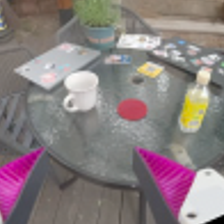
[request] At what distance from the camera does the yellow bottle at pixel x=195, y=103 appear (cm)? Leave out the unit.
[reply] 45
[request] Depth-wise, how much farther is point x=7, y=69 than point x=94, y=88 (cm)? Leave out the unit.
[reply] 52
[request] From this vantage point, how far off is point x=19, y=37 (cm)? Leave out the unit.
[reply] 293
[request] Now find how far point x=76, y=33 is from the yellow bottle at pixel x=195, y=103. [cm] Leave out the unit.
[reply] 103
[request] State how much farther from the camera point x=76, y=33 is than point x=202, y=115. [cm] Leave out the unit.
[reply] 75
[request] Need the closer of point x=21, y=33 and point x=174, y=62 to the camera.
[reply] point x=174, y=62
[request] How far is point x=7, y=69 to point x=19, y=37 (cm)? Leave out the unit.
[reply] 232
